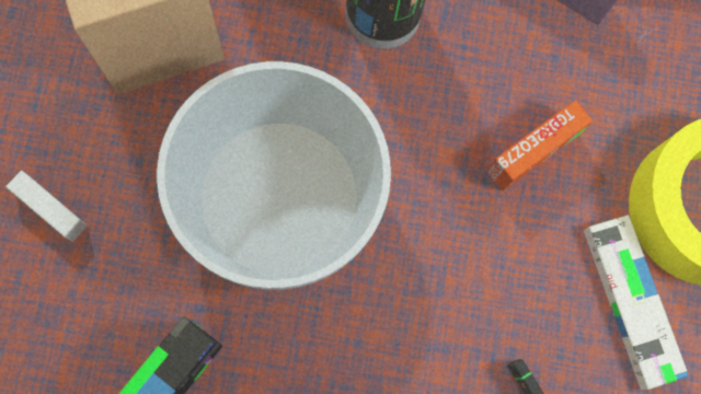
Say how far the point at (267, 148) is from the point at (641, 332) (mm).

294

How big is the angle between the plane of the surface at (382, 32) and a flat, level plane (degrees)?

90

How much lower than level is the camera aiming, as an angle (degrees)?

77

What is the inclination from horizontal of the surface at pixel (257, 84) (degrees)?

83

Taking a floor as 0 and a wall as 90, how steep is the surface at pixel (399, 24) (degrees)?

90

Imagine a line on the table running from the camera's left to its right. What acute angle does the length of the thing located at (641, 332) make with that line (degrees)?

73

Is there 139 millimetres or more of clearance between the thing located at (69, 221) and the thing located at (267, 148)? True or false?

False

